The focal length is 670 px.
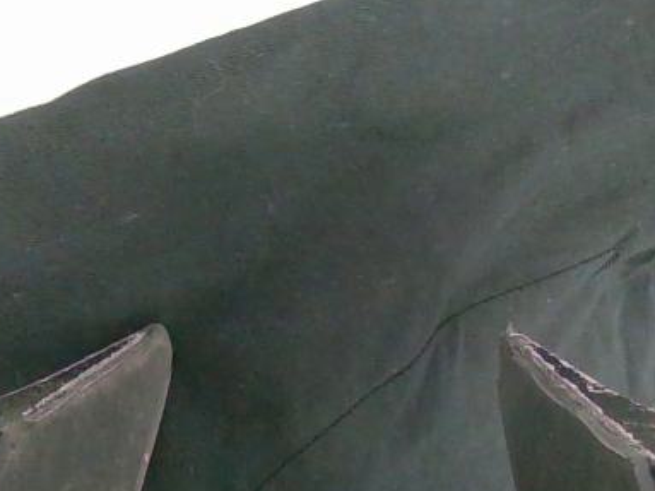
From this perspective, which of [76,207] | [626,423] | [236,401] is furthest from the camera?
[236,401]

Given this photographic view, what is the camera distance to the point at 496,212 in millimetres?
194

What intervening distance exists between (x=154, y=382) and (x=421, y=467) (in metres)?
0.090

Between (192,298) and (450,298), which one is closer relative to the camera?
(192,298)

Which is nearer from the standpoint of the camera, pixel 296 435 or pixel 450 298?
pixel 296 435

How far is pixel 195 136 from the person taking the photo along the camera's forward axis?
0.502ft

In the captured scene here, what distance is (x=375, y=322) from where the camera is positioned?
0.588 feet

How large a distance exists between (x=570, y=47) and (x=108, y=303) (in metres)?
0.149

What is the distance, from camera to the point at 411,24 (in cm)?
17.9

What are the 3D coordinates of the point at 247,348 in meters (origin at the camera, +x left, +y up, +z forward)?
(0.020, -0.025, 0.164)

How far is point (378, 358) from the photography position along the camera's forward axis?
0.182 meters

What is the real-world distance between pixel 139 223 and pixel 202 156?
0.068 feet

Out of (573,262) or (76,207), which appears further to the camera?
(573,262)

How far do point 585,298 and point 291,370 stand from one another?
0.117m

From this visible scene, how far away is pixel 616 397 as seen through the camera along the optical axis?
102mm

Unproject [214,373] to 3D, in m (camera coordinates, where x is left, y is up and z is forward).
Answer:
(0.027, -0.031, 0.162)

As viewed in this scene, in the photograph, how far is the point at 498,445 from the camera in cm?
20.7

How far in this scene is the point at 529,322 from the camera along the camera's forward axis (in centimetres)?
21.4

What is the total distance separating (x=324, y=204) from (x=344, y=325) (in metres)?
0.032

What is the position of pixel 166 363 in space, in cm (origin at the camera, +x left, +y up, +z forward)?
(3.6, -2.7, 15.2)

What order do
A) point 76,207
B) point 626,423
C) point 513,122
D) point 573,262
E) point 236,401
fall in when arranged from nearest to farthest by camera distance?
point 626,423 → point 76,207 → point 236,401 → point 513,122 → point 573,262

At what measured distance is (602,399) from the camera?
10.0cm
